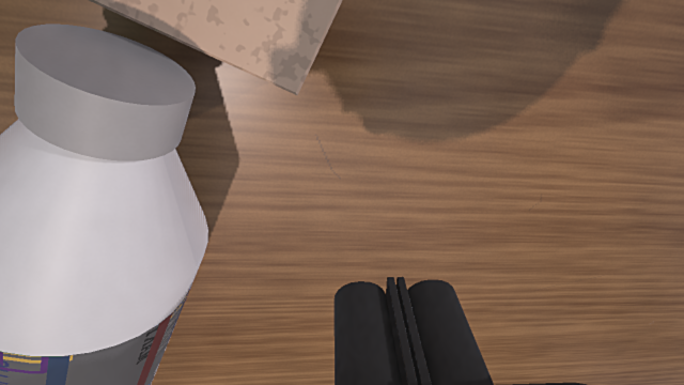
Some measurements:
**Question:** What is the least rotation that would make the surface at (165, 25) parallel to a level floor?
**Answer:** Approx. 1 degree.

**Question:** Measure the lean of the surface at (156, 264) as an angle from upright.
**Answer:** Approx. 35 degrees.

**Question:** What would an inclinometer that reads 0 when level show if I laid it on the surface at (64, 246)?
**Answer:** Approx. 31 degrees.

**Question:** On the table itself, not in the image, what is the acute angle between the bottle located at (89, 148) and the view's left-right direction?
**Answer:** Approx. 62 degrees.

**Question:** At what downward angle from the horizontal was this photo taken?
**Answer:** Approx. 53 degrees.

